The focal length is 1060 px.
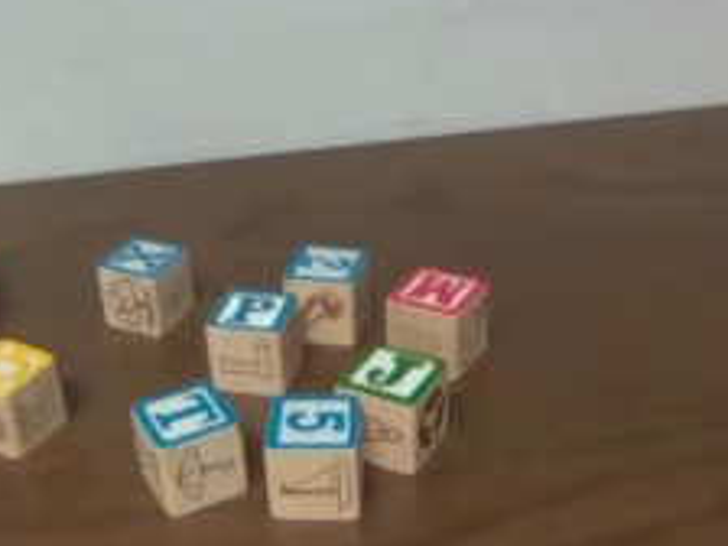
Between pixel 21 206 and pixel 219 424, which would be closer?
pixel 219 424

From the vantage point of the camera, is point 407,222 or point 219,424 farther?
point 407,222

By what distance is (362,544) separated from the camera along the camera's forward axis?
0.340 meters

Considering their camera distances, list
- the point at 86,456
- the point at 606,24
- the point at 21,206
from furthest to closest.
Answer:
1. the point at 606,24
2. the point at 21,206
3. the point at 86,456

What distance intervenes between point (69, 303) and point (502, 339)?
194mm

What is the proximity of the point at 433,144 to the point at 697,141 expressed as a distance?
137 mm

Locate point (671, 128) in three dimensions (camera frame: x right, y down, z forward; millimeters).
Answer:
(163, -78, 620)

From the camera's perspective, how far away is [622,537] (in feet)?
1.120

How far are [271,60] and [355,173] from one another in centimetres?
8.1

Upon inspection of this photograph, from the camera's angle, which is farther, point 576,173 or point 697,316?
point 576,173

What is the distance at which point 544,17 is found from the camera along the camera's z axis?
0.613 m

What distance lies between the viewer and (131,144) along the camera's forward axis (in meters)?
0.608

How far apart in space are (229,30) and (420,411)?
305mm

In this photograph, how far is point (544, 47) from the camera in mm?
621

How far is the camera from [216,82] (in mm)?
600

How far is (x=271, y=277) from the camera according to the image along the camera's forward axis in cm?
49.2

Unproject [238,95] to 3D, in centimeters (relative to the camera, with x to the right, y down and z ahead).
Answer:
(-7.3, -10.1, 60.5)

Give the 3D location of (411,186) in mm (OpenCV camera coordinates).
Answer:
(22, -45, 570)

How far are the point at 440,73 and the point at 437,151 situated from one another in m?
0.045

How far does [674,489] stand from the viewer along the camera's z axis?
361mm

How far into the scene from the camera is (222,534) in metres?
0.343

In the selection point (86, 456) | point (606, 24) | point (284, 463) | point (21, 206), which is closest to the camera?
point (284, 463)

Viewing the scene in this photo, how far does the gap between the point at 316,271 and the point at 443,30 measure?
22.7 cm
